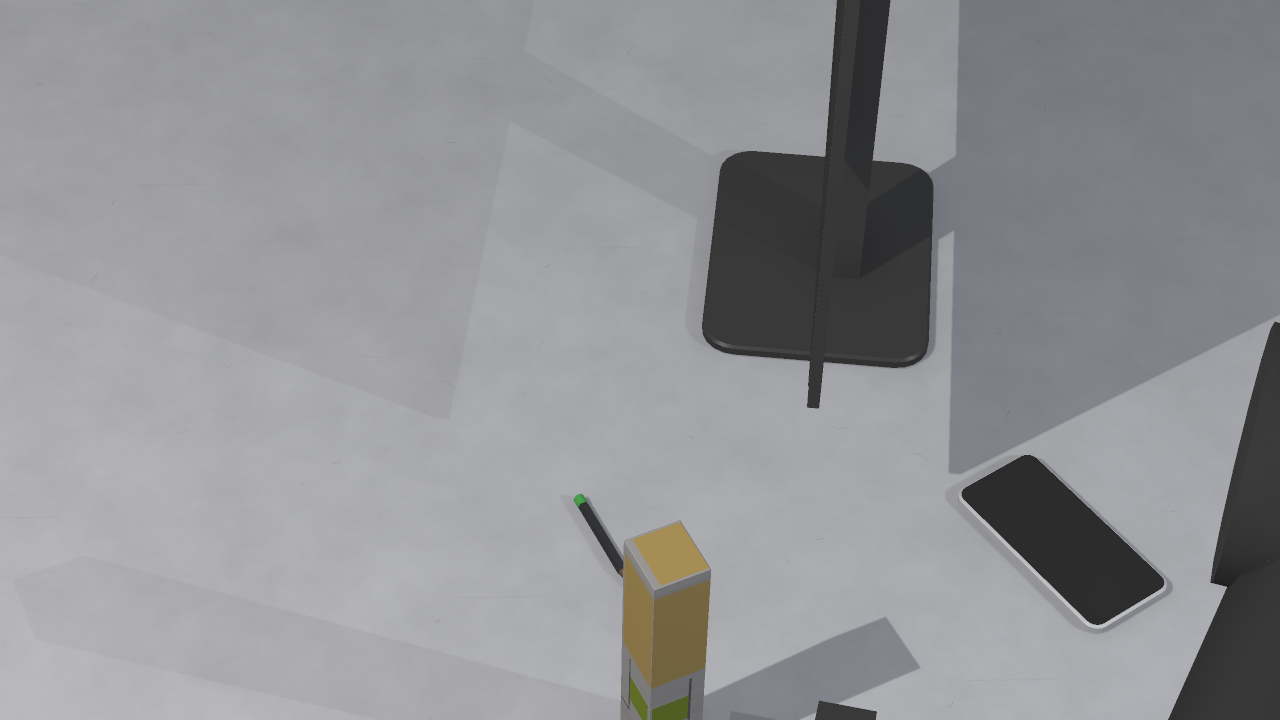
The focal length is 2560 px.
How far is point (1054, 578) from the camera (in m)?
1.756
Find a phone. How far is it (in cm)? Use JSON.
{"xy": [1062, 543], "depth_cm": 177.8}
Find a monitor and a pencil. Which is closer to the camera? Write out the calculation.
Monitor: pixel (786, 228), depth ≈ 198.7 cm
Pencil: pixel (599, 533), depth ≈ 177.8 cm
Compare the depths: 177.8 < 198.7
Answer: pencil
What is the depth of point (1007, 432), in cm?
185.9
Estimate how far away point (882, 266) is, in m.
1.960
